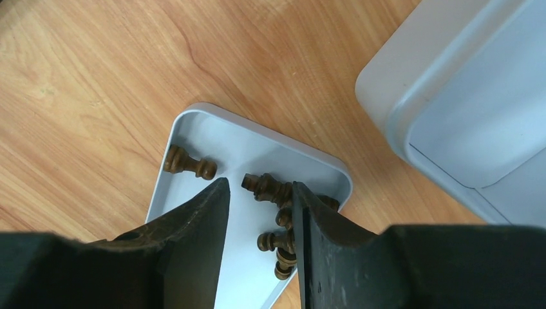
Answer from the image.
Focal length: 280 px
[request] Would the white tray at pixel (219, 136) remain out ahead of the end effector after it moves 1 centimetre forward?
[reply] Yes
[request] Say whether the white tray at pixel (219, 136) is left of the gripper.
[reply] Yes
